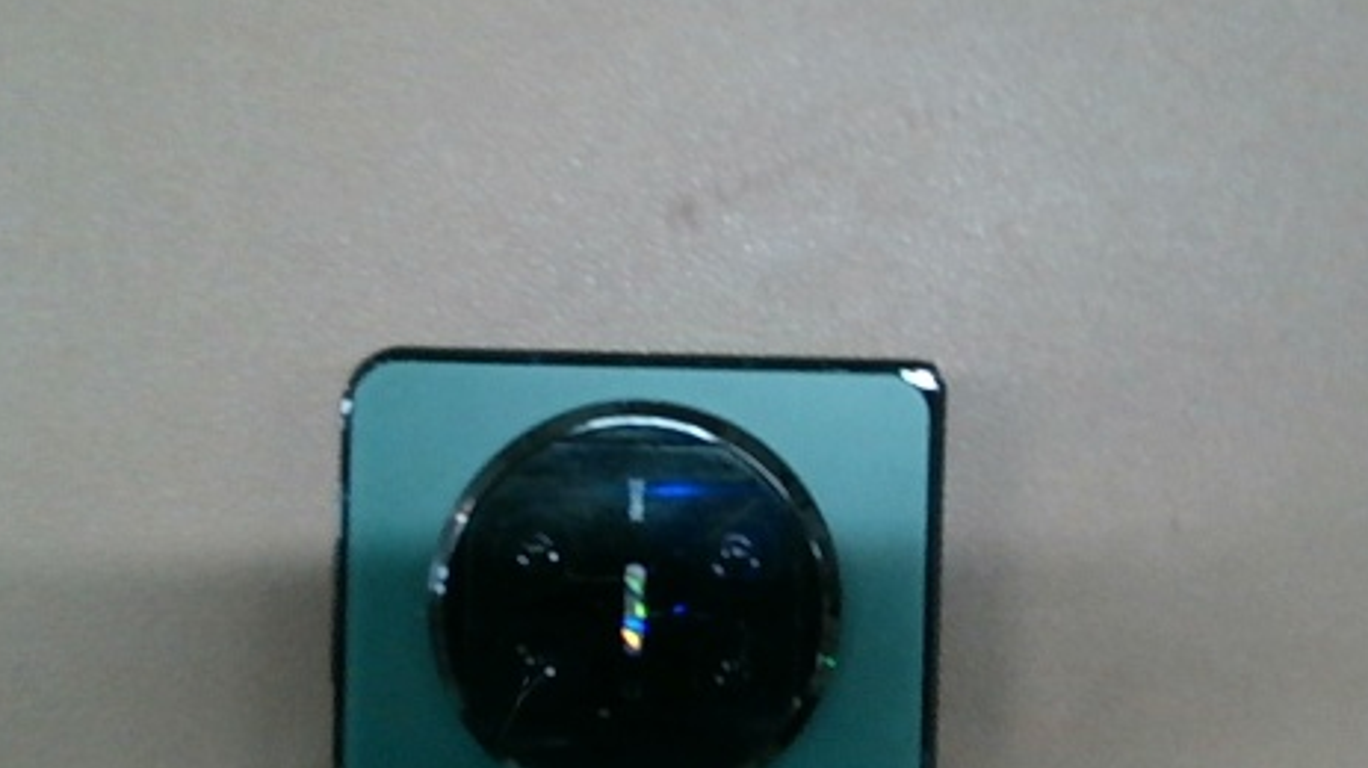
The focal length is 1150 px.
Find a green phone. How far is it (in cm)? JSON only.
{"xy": [636, 441], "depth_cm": 12.4}
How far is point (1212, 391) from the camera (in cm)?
14.3
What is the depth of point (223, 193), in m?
0.140
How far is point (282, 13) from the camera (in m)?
0.140
